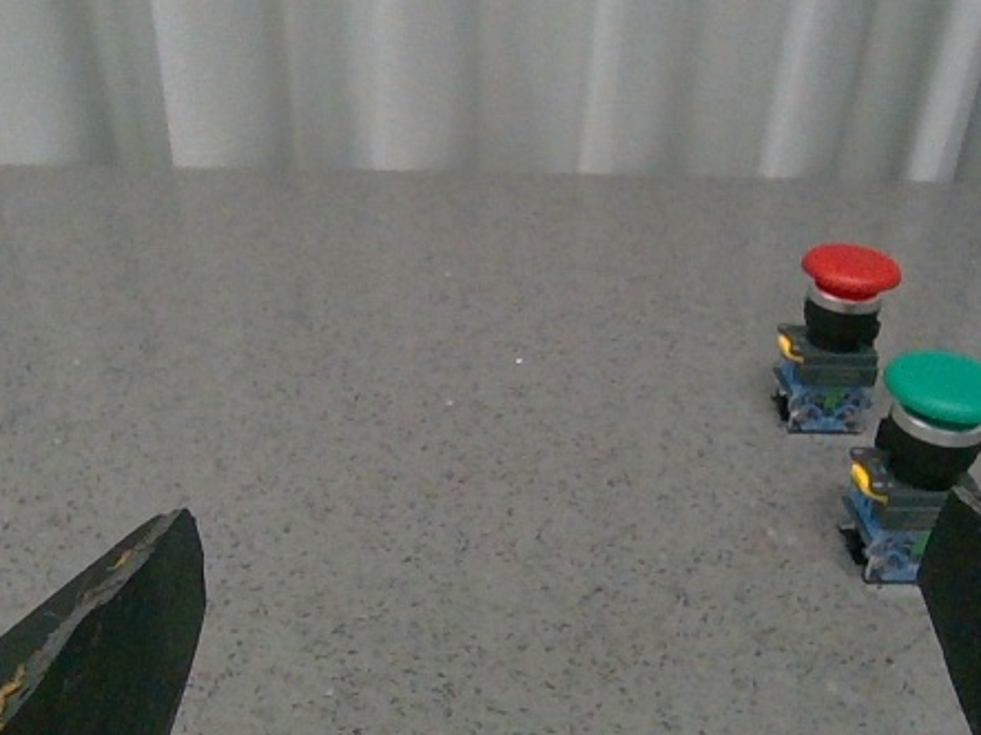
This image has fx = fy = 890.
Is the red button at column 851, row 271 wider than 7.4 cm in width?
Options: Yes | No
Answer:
No
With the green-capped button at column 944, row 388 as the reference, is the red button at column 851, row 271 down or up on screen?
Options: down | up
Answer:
up
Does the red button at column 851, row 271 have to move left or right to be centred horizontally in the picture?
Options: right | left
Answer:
left
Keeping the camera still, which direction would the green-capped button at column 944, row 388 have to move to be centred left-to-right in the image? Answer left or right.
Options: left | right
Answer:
left
